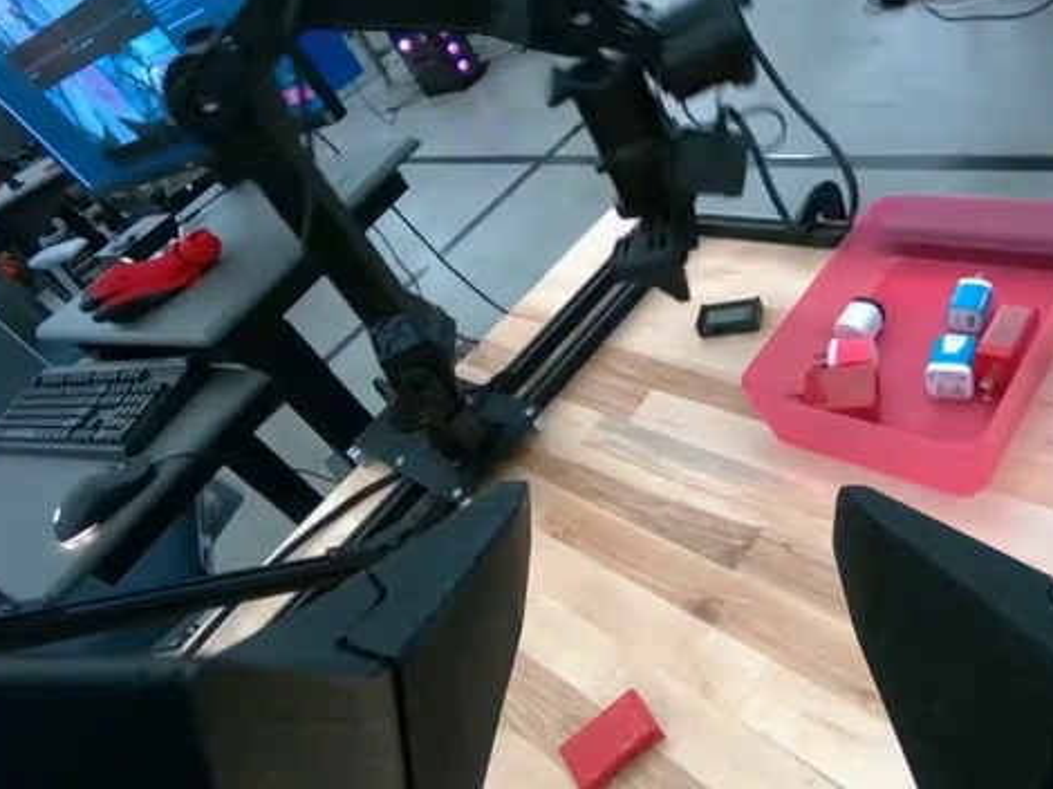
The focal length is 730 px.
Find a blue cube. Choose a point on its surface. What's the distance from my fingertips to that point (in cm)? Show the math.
Where the fingertips would meet: at (687, 512), depth ≈ 10.9 cm
Blue cube: at (953, 355), depth ≈ 54.0 cm
Ahead = object depth − fingertip depth = 54.0 − 10.9 = 43.1 cm
Right of the fingertips ≈ 24.1 cm
Down from the fingertips ≈ -4.4 cm
Distance = √(ahead² + right² + down²) = √(43.1² + 24.1² + (-4.4)²) = 49.6 cm
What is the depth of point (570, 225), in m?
3.18
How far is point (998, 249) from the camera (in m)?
0.62
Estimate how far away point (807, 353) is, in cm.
62.0
